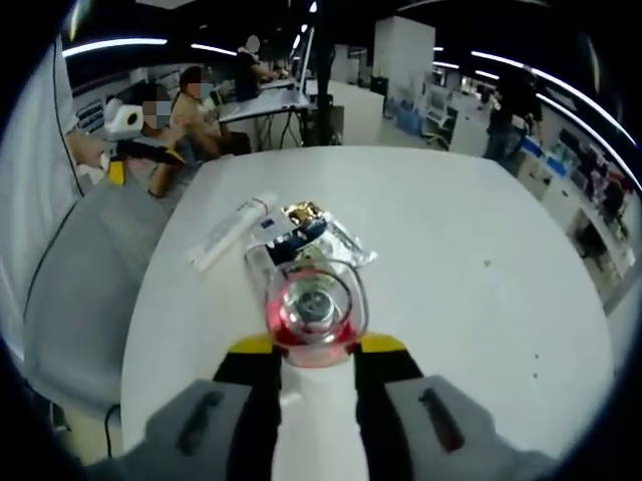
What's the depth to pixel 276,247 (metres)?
0.309 m
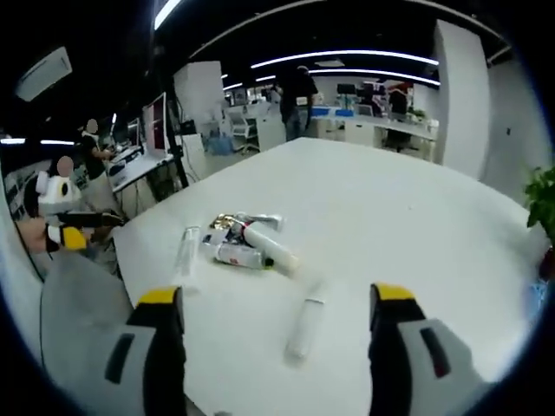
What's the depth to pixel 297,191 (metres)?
0.526 m
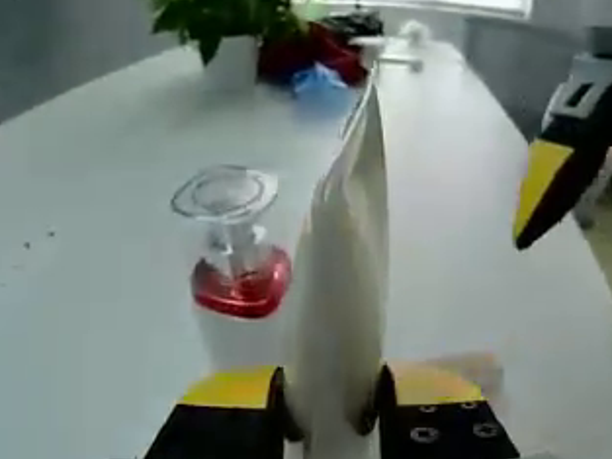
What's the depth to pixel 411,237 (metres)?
0.407 m
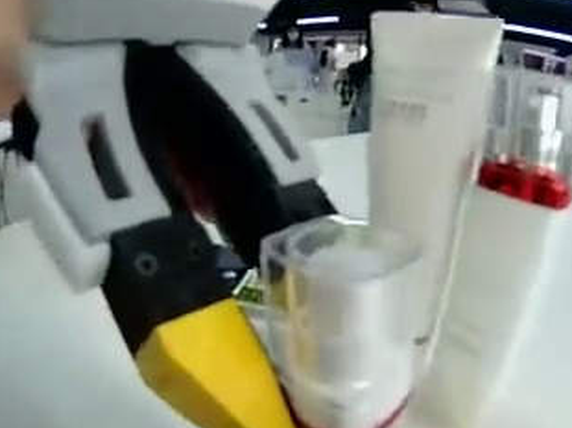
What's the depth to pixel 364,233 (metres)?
0.090 m
